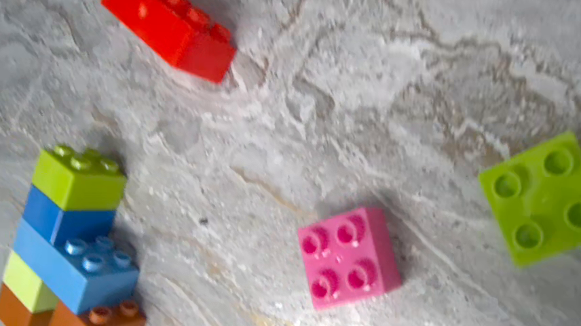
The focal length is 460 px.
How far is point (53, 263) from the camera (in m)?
0.233
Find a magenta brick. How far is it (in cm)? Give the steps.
Location: (347, 250)
Endpoints: (337, 216), (359, 300)
Size in the image = √((359 - 337)² + (300 - 216)²) = 87 px
Physical size ≈ 3.1 cm
Depth = focal length · physical size / size in the image = 460 · 3.1 / 87 = 16.4 cm
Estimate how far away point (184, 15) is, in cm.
20.5
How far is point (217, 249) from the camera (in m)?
0.226
